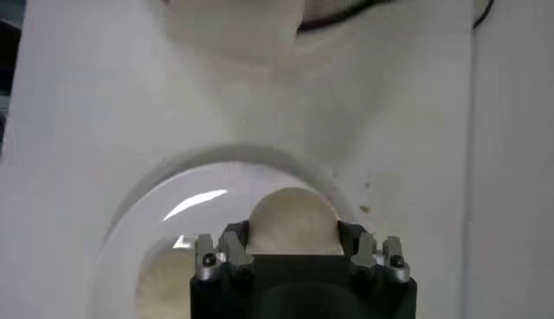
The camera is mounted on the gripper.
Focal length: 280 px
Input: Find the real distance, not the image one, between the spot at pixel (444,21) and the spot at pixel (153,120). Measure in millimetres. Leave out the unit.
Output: 433
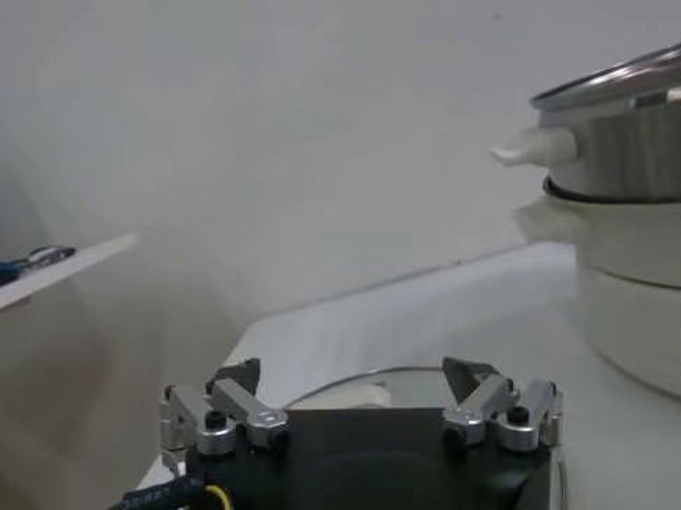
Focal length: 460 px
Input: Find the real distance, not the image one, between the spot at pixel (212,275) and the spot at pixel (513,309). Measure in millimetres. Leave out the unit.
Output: 490
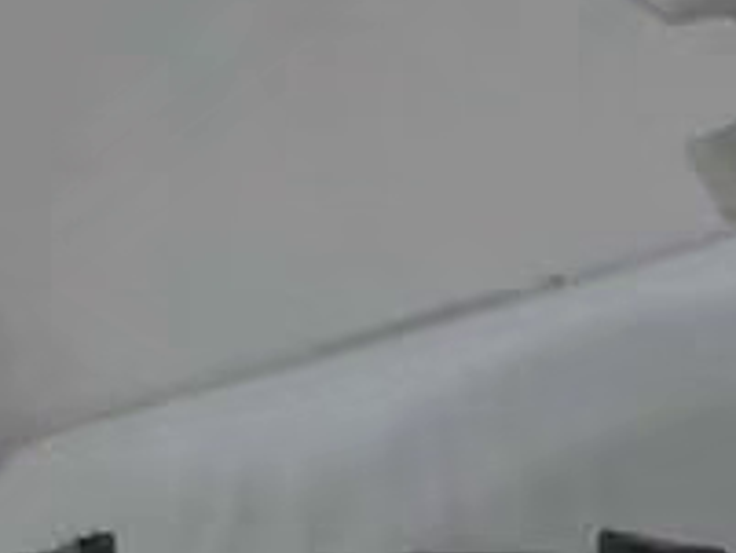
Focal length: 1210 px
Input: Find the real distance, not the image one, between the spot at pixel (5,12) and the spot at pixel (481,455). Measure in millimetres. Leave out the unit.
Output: 385
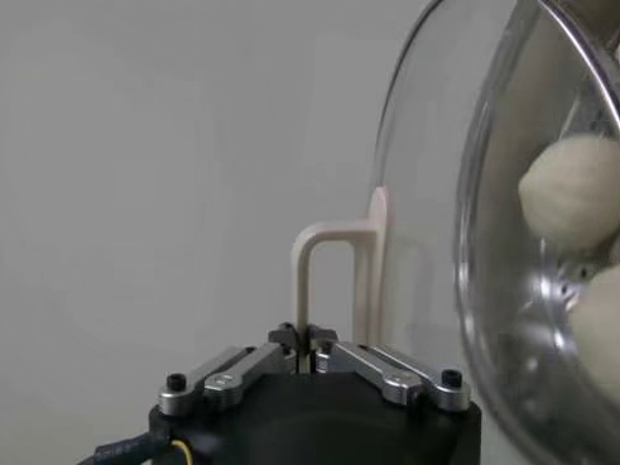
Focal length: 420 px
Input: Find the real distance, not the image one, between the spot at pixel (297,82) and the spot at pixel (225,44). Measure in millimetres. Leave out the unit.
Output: 107
